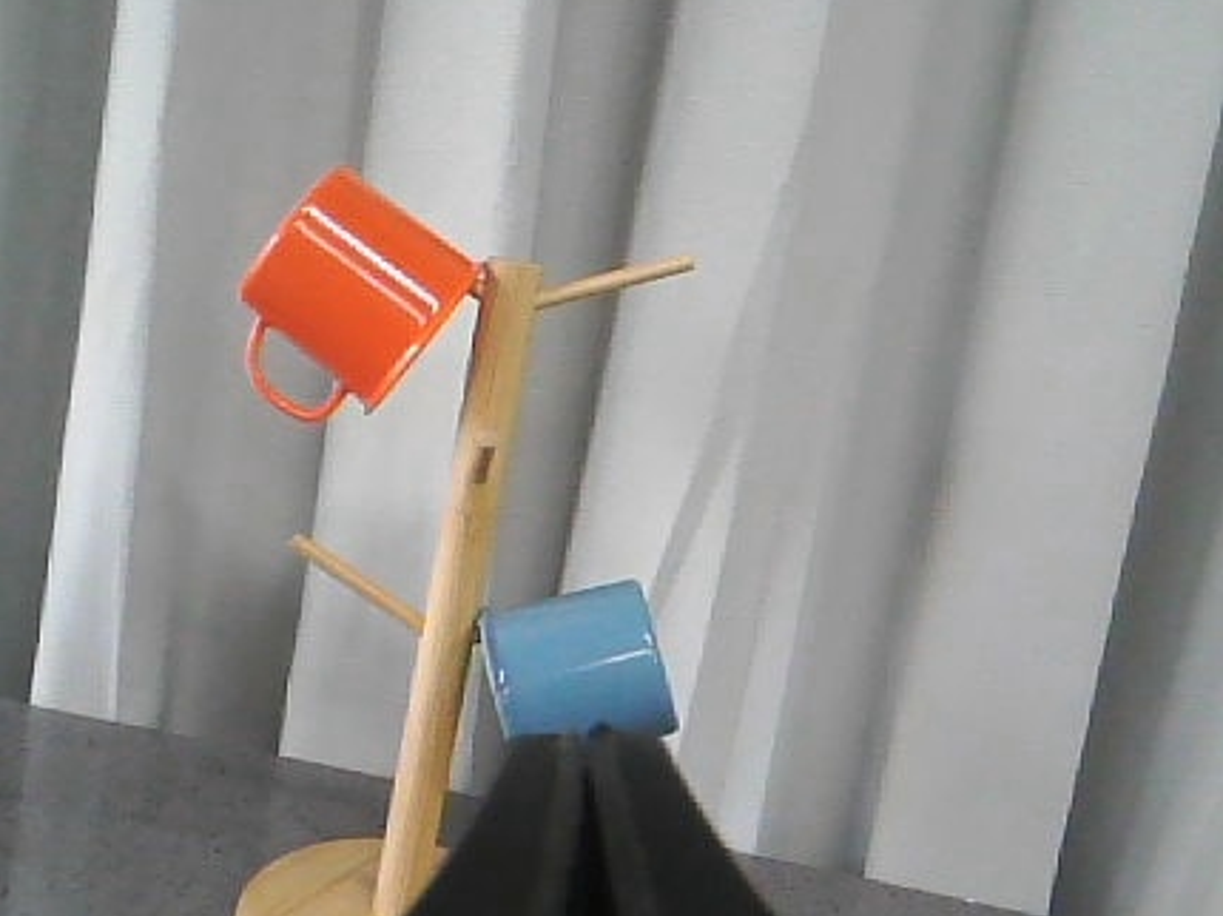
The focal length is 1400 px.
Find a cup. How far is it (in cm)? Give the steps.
Location: (351, 280)
Opposite edges: (264, 250), (412, 361)
Span in pixels = sqrt((412 - 264)**2 + (361 - 250)**2) = 185 px
True span ~ 6.7 cm
Distance from the camera = focal length * true span / span in pixels = 1400 * 6.7 / 185 = 50.7 cm
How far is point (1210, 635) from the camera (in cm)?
69.1
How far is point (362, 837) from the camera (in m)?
0.678
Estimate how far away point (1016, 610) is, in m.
0.688
